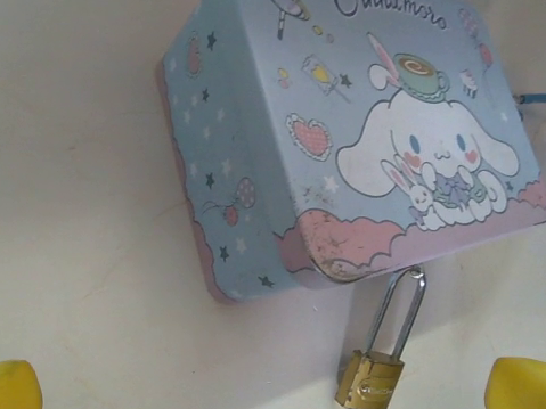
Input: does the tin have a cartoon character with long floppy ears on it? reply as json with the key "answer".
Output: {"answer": "yes"}
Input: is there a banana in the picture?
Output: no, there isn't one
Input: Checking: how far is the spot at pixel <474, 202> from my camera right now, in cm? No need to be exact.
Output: 20
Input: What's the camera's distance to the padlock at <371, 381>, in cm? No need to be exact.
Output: 21
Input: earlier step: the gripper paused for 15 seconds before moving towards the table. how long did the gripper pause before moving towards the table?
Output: 15 seconds
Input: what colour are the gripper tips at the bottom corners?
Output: the gripper tips are yellow.
